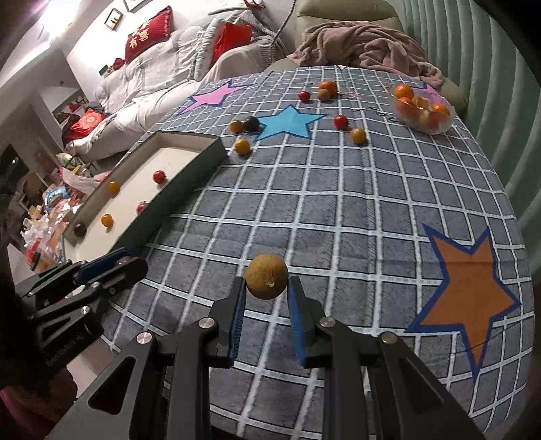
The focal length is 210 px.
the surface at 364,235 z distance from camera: 16.9 cm
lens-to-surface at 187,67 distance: 122.1 cm
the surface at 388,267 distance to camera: 14.7 cm
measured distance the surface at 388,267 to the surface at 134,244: 26.0 cm
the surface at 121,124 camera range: 124.1 cm
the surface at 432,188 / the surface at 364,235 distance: 11.5 cm
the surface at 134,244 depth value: 20.7 cm
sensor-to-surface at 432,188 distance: 17.6 cm
